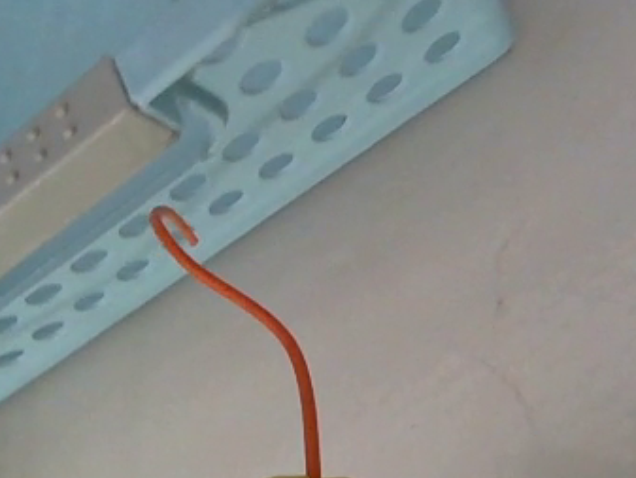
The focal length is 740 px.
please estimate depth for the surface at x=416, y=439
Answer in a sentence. The depth of the surface at x=416, y=439 is 16.1 centimeters.
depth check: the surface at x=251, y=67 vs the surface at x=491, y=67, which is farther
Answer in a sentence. Comparing the surface at x=491, y=67 and the surface at x=251, y=67, the more distant object is the surface at x=491, y=67.
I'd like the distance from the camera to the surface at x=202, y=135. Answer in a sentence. Seen from the camera, the surface at x=202, y=135 lies at a depth of 13.4 centimeters.
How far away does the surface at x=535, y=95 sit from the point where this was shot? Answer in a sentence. Measured from the camera, the surface at x=535, y=95 is 16.5 centimeters away.
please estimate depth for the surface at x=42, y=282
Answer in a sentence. Looking through the camera, the surface at x=42, y=282 is about 15.5 centimeters away.
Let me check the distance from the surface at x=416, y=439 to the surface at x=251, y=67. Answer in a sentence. The distance separating the surface at x=416, y=439 and the surface at x=251, y=67 is roughly 8.7 centimeters.
